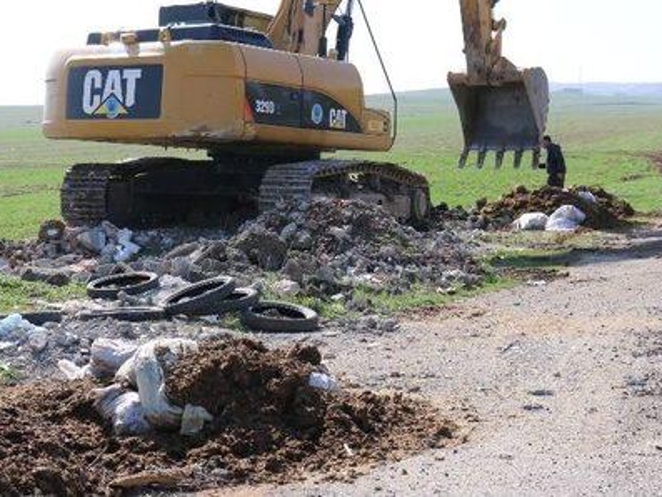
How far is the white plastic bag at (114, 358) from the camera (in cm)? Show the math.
Edge pixels: (89, 348), (137, 348)
True size ≈ 30.9 cm
Size in pixels = 137 - 89 = 48 px
Focal length ≈ 1340 px
Depth = focal length · true size / size in pixels = 1340 · 30.9 / 48 = 862.6 cm
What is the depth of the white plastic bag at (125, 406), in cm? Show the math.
Edge pixels: (114, 383), (134, 435)
True size ≈ 32.0 cm
Size in pixels = √((134 - 114)² + (435 - 383)²) = 56 px
Depth = focal length · true size / size in pixels = 1340 · 32.0 / 56 = 765.7 cm
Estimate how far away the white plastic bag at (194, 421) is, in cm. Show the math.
Edge pixels: (180, 419), (212, 419)
True size ≈ 17.9 cm
Size in pixels = 212 - 180 = 32 px
Depth = focal length · true size / size in pixels = 1340 · 17.9 / 32 = 749.6 cm
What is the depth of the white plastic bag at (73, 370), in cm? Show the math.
Edge pixels: (56, 365), (90, 373)
True size ≈ 24.6 cm
Size in pixels = √((90 - 56)² + (373 - 365)²) = 35 px
Depth = focal length · true size / size in pixels = 1340 · 24.6 / 35 = 941.8 cm
